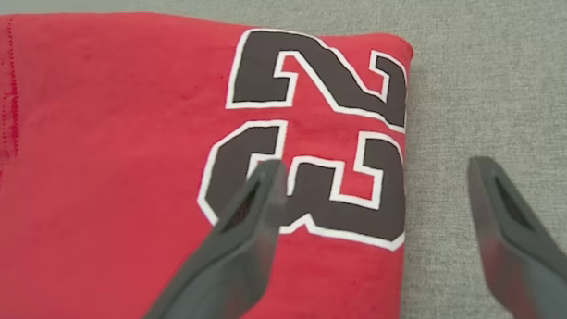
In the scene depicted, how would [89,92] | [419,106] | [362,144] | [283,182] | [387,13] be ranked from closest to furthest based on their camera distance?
[283,182], [362,144], [419,106], [89,92], [387,13]

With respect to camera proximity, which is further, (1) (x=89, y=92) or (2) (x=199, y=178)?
(1) (x=89, y=92)

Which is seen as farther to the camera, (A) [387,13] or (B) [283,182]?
(A) [387,13]

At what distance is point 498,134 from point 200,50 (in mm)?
134

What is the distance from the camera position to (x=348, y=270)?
0.144 m

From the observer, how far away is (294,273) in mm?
148

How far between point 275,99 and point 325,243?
0.063 m

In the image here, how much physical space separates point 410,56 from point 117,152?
13.7 centimetres

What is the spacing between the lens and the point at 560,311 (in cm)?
6.6

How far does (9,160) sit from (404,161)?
19.8 centimetres

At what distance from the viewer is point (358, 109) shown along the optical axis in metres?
0.175

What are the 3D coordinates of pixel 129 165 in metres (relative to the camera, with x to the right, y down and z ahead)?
(-0.062, 0.002, 0.201)

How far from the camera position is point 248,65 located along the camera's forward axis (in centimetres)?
19.4

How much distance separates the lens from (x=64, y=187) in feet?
0.703

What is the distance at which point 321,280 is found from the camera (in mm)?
144

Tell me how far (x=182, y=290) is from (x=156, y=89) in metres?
0.150

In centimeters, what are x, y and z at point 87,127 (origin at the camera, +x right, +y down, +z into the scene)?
(-8.9, -1.5, 22.6)

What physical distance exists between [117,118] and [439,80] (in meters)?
0.150

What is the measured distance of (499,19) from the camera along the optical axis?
22.8 cm

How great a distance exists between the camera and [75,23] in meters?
0.237

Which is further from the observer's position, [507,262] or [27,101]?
[27,101]

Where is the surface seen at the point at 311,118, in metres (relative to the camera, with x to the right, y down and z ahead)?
(0.011, -0.016, 0.176)

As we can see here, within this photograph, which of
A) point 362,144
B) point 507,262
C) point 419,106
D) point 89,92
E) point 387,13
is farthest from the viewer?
point 387,13
